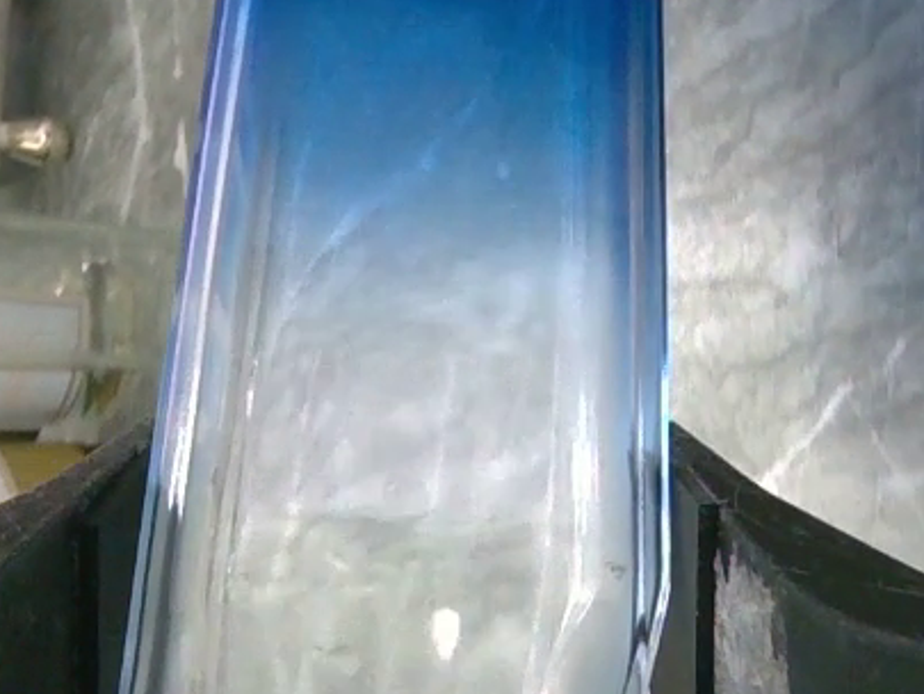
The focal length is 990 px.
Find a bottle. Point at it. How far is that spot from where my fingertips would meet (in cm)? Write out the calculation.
Where the fingertips would meet: at (419, 437), depth ≈ 14.9 cm
Bottle: at (402, 551), depth ≈ 10.9 cm
Ahead = object depth − fingertip depth = 10.9 − 14.9 = -4.0 cm
Right of the fingertips ≈ 0.0 cm
Down from the fingertips ≈ 0.8 cm
Straight-line distance = √(ahead² + right² + down²) = √((-4.0)² + 0.0² + 0.8²) = 4.1 cm
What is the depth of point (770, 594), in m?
0.080
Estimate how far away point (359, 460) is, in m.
0.112
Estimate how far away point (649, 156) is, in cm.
12.4
